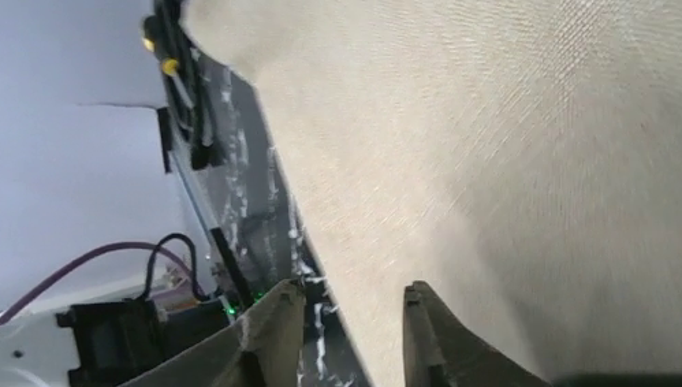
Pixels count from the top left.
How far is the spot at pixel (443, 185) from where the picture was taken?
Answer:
Close to 173 mm.
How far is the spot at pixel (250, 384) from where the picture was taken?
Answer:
Close to 109 mm.
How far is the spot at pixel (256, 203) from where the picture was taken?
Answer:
Close to 393 mm.
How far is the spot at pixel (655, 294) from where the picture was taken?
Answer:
Close to 112 mm.
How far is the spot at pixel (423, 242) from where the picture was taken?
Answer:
Close to 192 mm.
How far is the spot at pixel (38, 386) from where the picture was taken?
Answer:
Close to 397 mm.
